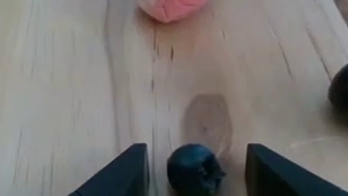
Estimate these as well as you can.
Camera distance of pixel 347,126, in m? Its depth is about 0.123 metres.
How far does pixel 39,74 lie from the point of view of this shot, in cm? About 13.1 centimetres.
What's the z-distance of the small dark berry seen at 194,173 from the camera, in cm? Its depth is about 10.2 centimetres.
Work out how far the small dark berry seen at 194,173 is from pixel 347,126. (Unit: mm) Best guess: 57 millimetres.
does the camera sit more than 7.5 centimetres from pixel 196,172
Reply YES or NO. YES
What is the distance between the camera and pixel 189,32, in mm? Depth: 146 millimetres.
